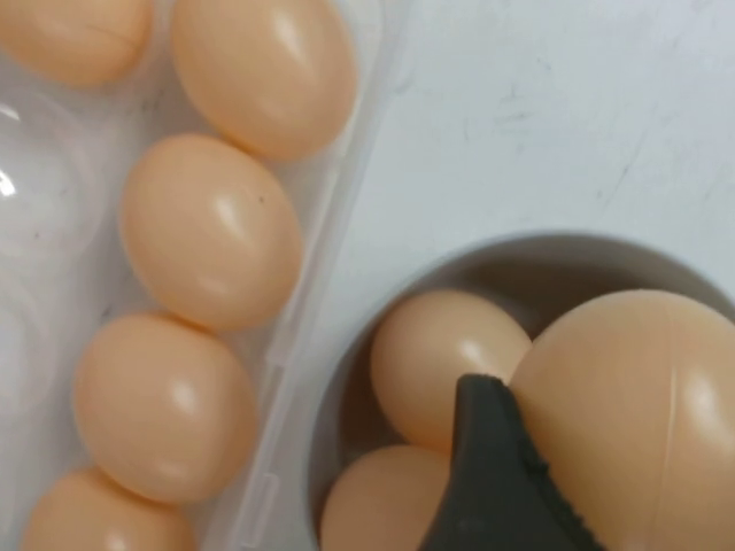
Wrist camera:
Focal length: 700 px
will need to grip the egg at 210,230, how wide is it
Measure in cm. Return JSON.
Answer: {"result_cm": 4.9}
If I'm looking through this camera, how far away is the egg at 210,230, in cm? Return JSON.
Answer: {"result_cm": 16.9}
